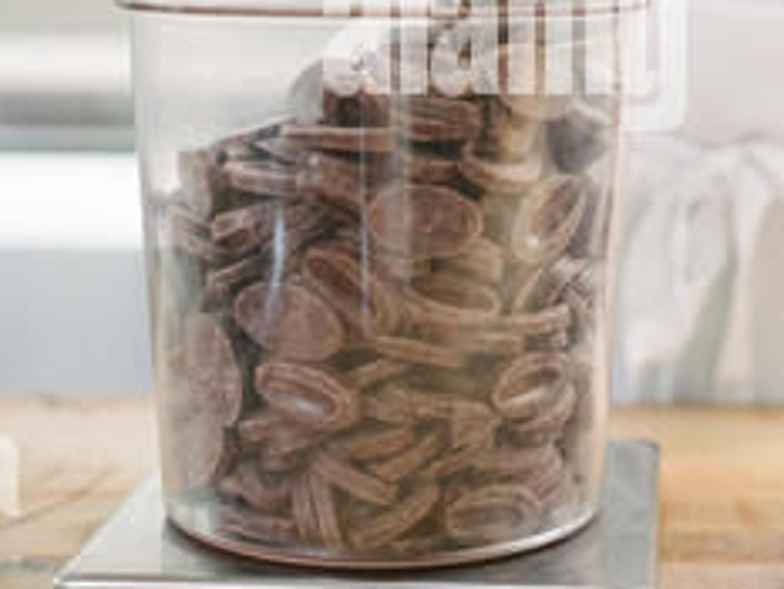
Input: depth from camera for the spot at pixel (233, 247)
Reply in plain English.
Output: About 94.5 cm.
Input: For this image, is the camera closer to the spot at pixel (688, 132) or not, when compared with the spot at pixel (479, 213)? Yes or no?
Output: no
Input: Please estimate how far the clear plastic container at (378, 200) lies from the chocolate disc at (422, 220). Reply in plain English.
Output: roughly 1.8 cm
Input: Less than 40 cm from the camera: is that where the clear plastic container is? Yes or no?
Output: no
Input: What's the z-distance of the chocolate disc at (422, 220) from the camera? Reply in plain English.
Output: Looks like 93.0 cm.
